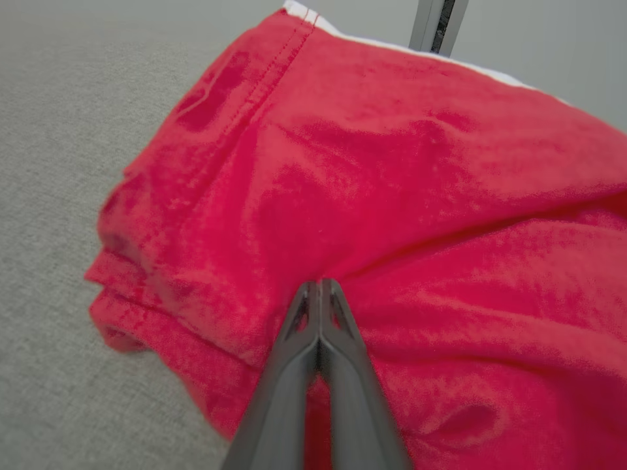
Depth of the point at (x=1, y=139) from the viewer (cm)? 16.2
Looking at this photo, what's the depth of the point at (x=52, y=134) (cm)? 16.6
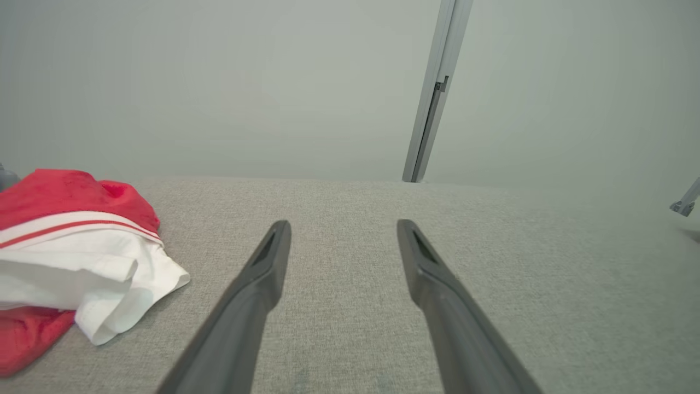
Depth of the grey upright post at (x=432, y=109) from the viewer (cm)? 64.7
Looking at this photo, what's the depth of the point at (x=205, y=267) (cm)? 21.7
